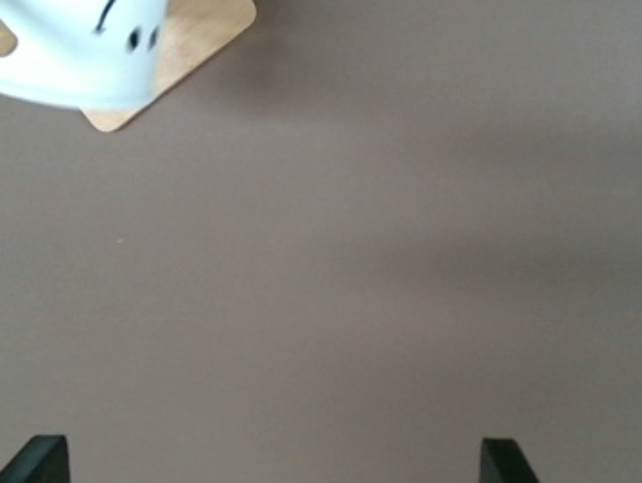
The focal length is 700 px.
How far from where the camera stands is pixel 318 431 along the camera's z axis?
61.2 cm

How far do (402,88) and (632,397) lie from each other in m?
0.326

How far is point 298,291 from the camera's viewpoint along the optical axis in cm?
58.4

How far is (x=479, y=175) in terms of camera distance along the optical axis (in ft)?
1.829

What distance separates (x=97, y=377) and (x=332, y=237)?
240 mm

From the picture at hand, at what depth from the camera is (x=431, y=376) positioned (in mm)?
596

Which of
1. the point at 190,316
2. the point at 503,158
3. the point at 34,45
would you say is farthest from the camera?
the point at 190,316

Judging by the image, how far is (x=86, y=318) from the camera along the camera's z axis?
0.597 m

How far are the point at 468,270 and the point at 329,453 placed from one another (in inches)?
7.96

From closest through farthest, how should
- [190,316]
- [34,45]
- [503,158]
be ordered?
[34,45]
[503,158]
[190,316]

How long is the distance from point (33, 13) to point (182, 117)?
0.995ft

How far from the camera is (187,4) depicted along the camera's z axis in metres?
0.526

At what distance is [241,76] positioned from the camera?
54.7 centimetres

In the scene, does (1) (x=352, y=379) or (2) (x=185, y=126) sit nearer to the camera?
(2) (x=185, y=126)

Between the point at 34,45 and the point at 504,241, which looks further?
the point at 504,241

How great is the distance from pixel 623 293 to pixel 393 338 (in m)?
0.193

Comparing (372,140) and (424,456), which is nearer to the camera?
(372,140)

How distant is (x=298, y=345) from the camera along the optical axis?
1.951ft

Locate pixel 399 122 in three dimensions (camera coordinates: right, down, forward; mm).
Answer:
(62, -94, 551)

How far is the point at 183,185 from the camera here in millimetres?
568

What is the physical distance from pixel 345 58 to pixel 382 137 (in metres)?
0.069

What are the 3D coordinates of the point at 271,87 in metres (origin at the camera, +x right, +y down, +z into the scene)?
(-0.039, -0.123, 0.548)

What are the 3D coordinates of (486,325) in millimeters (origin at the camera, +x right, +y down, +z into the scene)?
(139, 70, 585)
